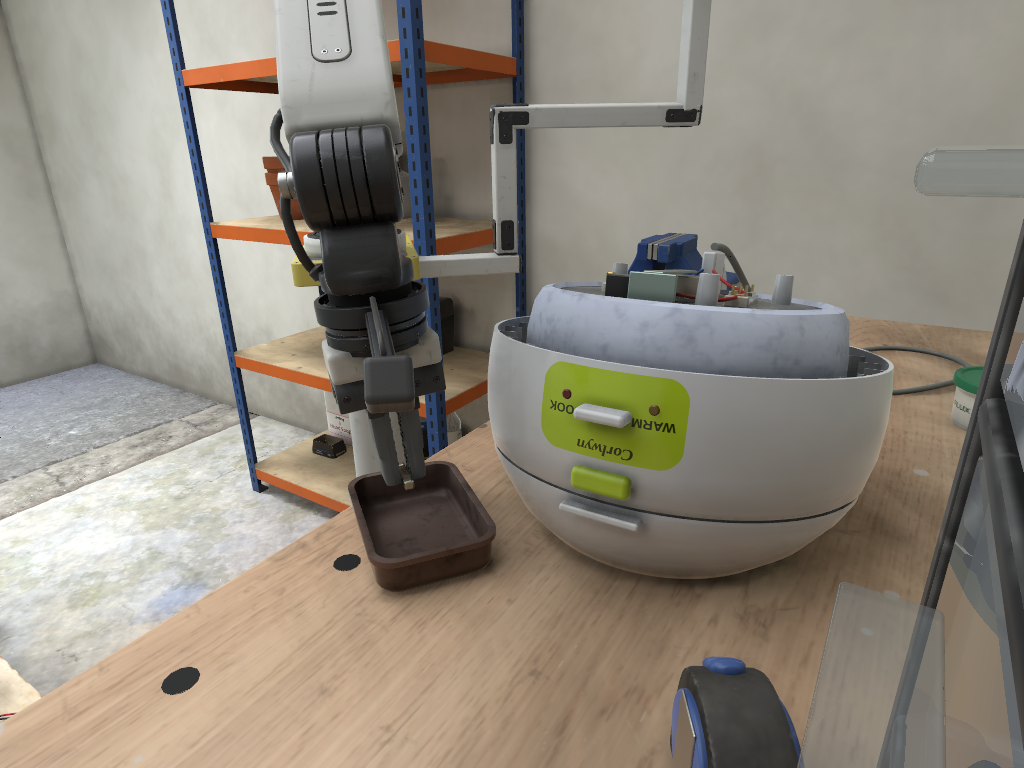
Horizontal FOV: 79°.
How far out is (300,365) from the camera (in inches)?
76.30

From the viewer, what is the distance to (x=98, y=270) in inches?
130.83

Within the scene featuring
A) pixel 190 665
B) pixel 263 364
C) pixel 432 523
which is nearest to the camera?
pixel 190 665

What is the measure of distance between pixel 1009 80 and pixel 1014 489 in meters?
1.50

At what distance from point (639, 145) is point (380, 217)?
137.3cm

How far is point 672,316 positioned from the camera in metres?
0.35

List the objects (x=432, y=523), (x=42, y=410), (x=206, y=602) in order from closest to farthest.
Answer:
(x=206, y=602)
(x=432, y=523)
(x=42, y=410)

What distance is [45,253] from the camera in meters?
3.36

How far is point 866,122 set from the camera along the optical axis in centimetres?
129.7

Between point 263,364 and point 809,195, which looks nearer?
point 809,195

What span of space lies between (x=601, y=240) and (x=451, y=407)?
61.5 cm

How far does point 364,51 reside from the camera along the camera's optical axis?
367mm

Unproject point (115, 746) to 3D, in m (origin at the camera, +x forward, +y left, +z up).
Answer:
(0.298, 0.191, -0.175)

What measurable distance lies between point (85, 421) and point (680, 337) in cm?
326.6

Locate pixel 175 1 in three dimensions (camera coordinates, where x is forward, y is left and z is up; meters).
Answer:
(2.339, 1.272, 1.446)

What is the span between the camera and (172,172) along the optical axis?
8.810ft

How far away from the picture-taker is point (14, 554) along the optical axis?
191.4 cm

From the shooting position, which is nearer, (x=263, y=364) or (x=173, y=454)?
(x=263, y=364)

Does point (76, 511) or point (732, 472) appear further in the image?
point (76, 511)

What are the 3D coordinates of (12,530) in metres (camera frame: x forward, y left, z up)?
(2.037, 1.645, -0.483)

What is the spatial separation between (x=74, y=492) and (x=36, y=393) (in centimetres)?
134.4

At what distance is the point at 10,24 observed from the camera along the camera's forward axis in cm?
303.7

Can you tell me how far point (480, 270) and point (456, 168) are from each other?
1.08 metres
